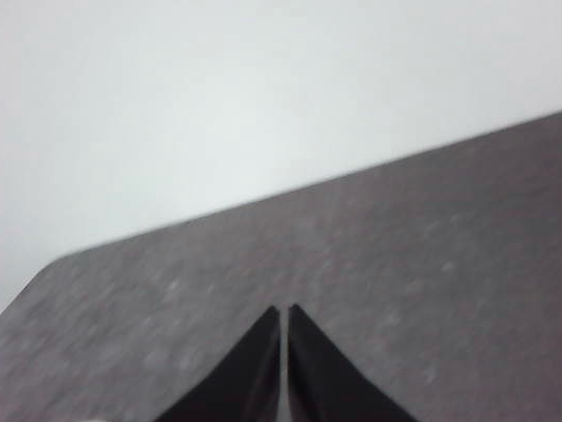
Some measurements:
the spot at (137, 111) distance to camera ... 81 cm
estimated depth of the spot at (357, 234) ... 63 cm
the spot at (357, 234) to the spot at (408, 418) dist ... 56 cm
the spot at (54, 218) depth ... 99 cm
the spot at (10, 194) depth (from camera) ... 98 cm
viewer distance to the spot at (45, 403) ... 62 cm
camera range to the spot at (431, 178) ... 67 cm
